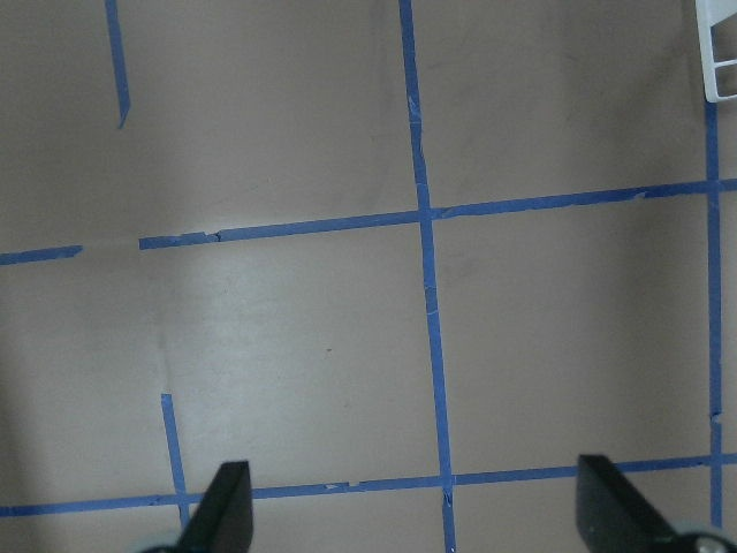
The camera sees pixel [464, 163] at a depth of 45.0 centimeters.
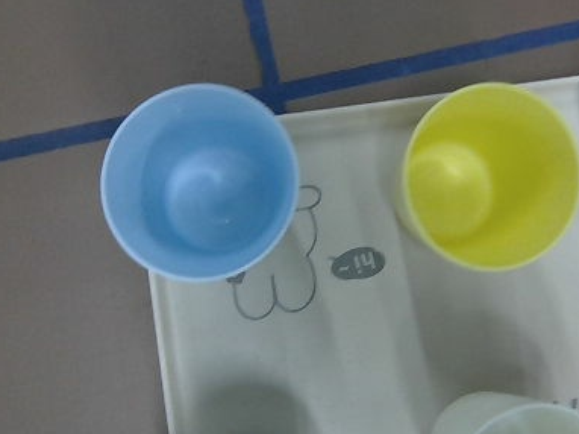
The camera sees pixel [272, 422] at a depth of 35.9 centimeters.
